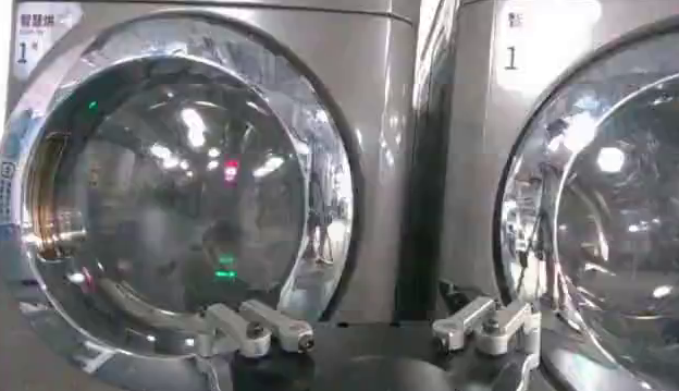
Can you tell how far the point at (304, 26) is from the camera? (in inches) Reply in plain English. It's roughly 23.0 inches from the lens.
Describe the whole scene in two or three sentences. Two large grey machines with round, chrome-rimmed glass doors stand side by side, and the one on the right is only partly in view. The shiny glass and metal reflect bright lights and the surrounding room. At the bottom edge, a dark gripper with a pair of light grey jointed linkages reaches into view.
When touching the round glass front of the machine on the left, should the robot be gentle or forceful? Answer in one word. Gentle
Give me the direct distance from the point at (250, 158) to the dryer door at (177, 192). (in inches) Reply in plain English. 5.4 inches
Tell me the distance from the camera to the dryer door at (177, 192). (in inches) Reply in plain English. Maybe 23.6 inches.
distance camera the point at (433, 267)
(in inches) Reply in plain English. 24.0 inches.
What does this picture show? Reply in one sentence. It shows a robot gripper in front of two grey machines with round glass doors, which look like large laundry dryers.
